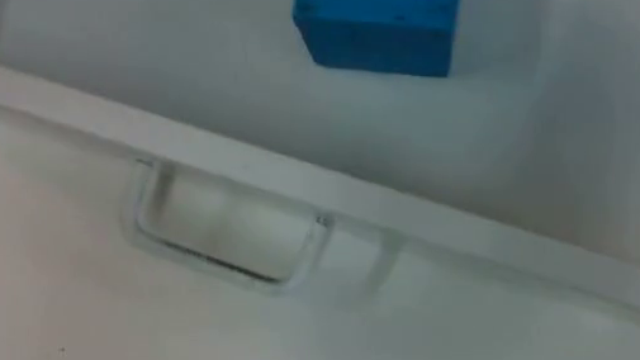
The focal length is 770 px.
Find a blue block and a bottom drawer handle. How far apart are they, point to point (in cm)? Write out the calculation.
Blue block: pixel (382, 17), depth ≈ 25.1 cm
Bottom drawer handle: pixel (151, 175), depth ≈ 30.3 cm
Gap across the image ≈ 10.0 cm
Depth gap = 30.3 - 25.1 = 5.2 cm
Distance = √(gap across the image² + depth gap²) = √(10.0² + 5.2²) = 11.3 cm
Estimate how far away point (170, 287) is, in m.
0.29
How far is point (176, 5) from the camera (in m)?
0.31
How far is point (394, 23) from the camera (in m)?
0.25
